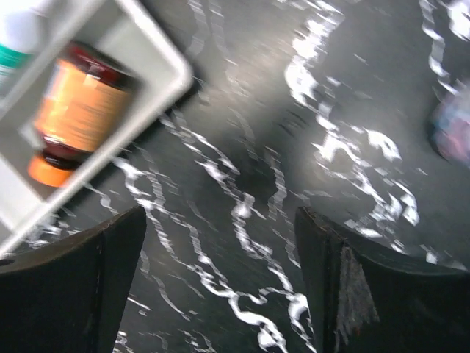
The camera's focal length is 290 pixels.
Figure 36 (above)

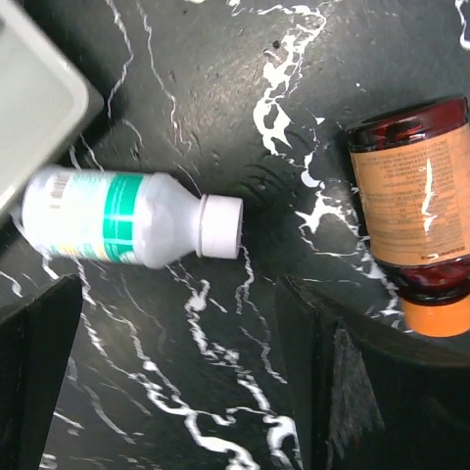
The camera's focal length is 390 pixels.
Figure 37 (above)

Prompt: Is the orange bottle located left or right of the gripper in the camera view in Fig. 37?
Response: Right

